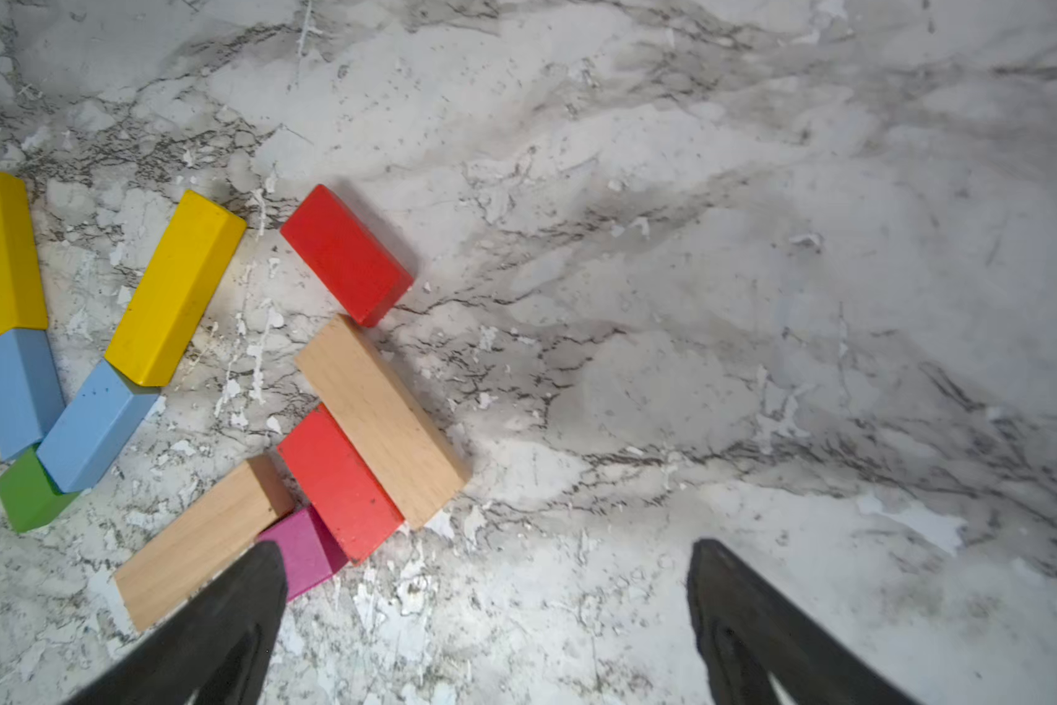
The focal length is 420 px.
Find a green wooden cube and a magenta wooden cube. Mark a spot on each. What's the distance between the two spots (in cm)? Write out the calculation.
Green wooden cube: at (28, 496), depth ≈ 21.3 cm
Magenta wooden cube: at (306, 551), depth ≈ 18.0 cm
Offset in the image plane ≈ 15.5 cm
Depth offset = 21.3 - 18.0 = 3.3 cm
Straight-line distance = √(offset in the image plane² + depth offset²) = √(15.5² + 3.3²) = 15.8 cm
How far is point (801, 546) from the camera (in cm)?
15.5
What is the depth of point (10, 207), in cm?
23.8
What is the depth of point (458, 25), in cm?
20.4
